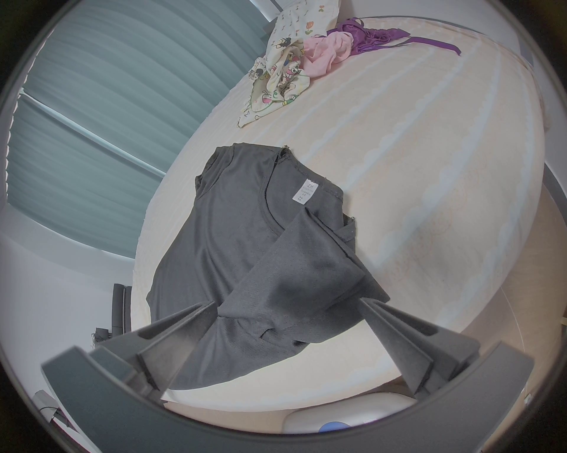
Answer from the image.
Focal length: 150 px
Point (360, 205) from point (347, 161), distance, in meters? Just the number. 0.060
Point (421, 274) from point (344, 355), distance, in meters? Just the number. 0.092
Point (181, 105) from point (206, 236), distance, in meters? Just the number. 1.491
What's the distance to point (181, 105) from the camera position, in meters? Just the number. 0.965
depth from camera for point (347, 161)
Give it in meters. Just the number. 0.162
